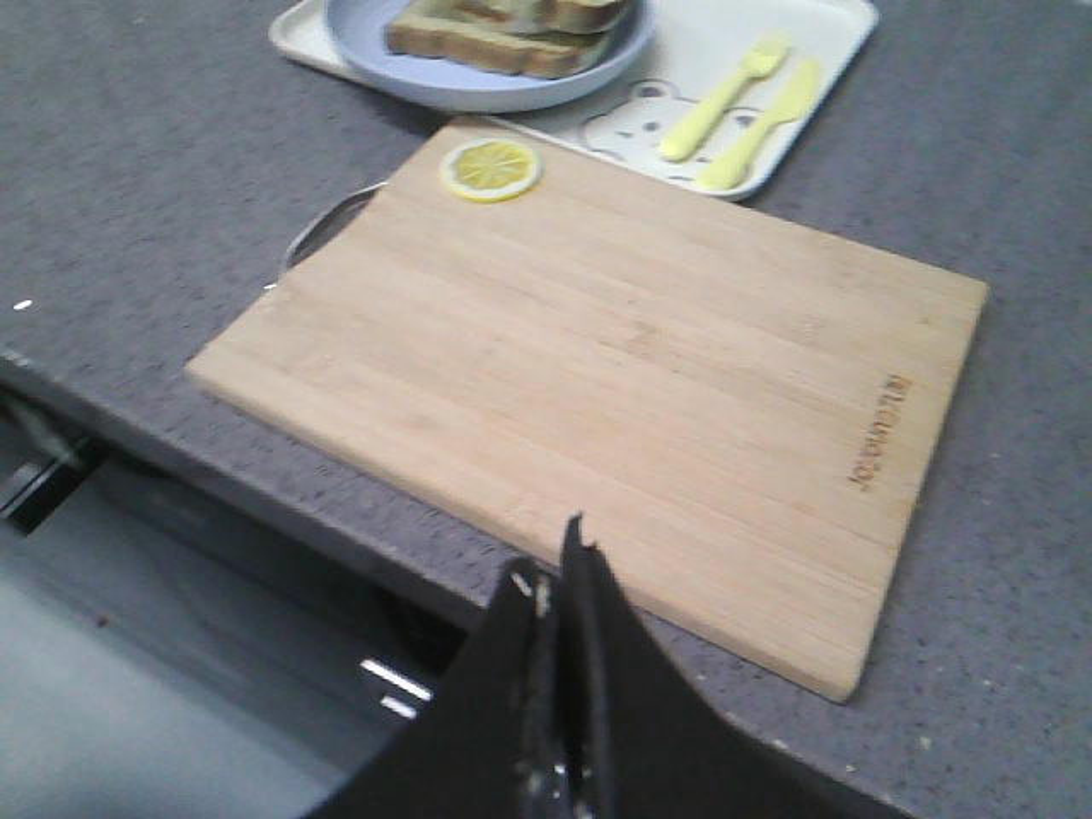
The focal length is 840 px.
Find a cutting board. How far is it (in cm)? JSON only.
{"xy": [616, 369], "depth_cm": 40.3}
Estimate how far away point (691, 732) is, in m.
0.070
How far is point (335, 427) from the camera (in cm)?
38.5
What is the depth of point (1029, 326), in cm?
44.0
